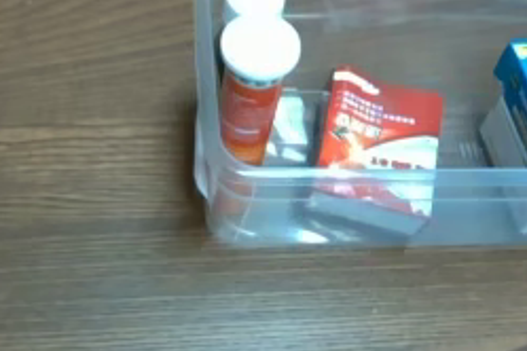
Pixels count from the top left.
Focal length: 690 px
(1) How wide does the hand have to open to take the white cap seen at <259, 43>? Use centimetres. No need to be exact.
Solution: 3 centimetres
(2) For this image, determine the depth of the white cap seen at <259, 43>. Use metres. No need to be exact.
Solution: 0.30 metres
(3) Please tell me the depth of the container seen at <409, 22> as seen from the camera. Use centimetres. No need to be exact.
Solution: 41 centimetres
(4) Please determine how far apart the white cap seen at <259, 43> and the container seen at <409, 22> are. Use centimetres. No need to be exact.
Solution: 16 centimetres
